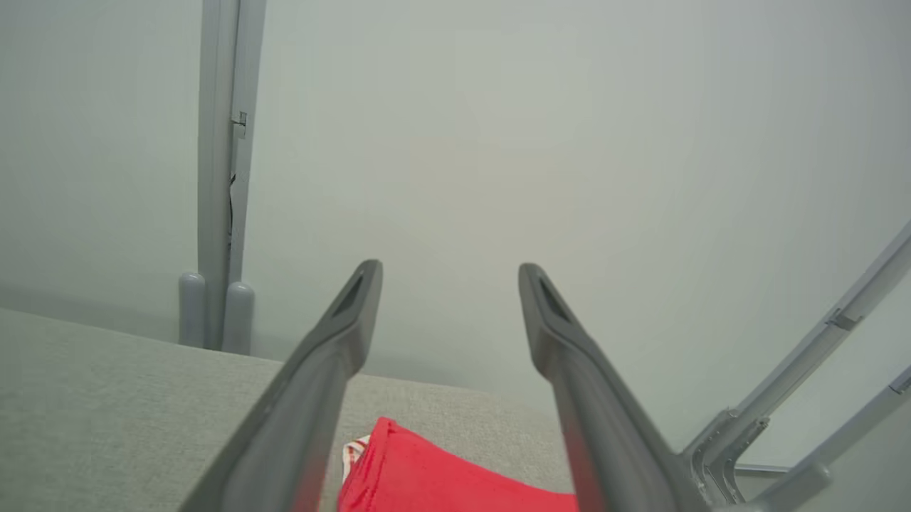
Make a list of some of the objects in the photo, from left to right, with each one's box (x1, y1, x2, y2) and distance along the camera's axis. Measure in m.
- red cloth: [338, 417, 577, 512], 0.216 m
- white striped cloth: [342, 435, 370, 482], 0.248 m

